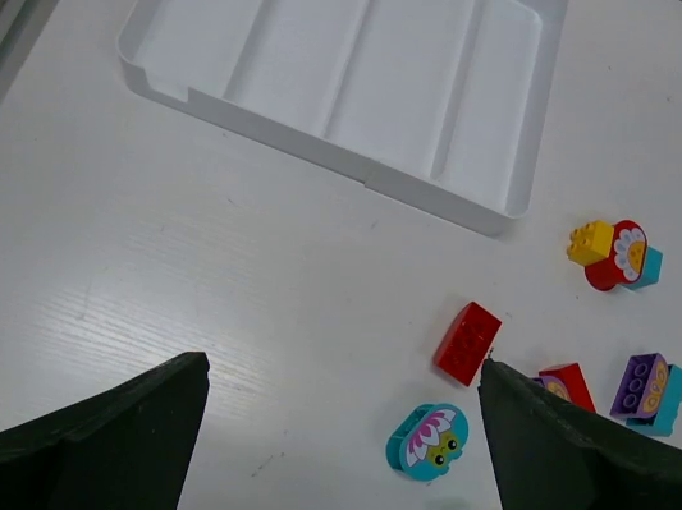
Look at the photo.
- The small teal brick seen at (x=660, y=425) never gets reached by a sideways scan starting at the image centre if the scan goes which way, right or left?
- Left
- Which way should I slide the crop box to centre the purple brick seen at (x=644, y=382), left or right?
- Right
